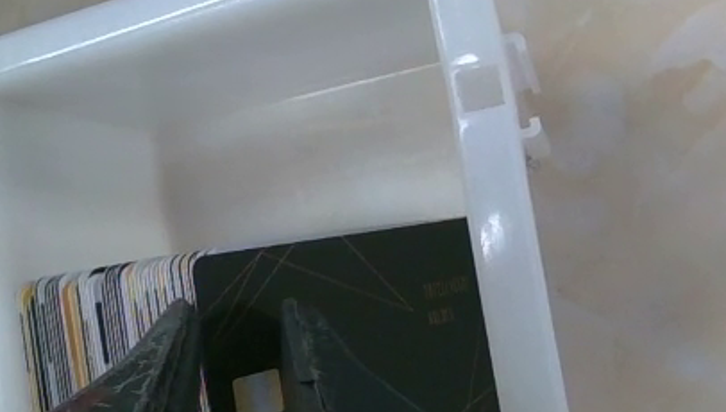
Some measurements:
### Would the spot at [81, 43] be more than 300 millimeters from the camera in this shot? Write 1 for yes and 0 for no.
0

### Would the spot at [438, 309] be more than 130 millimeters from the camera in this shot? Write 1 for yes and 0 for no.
1

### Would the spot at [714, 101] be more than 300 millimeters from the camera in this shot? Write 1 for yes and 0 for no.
0

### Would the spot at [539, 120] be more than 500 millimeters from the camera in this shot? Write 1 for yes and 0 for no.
0

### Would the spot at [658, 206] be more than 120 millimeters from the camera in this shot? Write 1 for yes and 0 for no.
1

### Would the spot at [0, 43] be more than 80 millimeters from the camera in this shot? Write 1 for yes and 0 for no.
1

